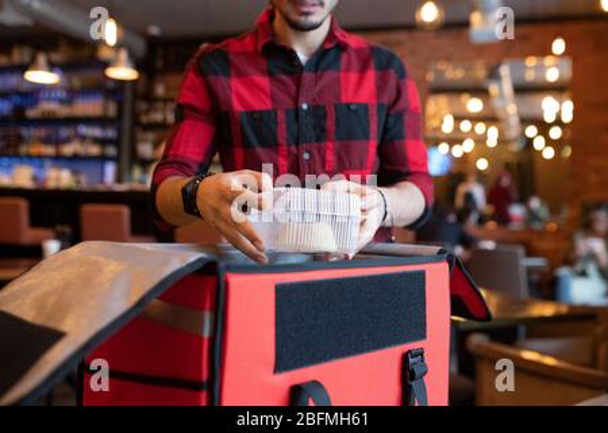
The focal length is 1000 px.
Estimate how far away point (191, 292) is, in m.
1.372
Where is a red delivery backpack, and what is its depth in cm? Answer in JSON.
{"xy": [295, 333], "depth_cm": 139.8}
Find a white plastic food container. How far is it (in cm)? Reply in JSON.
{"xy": [310, 221], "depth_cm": 155.5}
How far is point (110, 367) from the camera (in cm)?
151.9
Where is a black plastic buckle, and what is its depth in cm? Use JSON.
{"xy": [416, 366], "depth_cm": 154.8}
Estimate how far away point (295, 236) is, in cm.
156.8
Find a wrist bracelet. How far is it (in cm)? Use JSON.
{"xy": [192, 194], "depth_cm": 183.3}
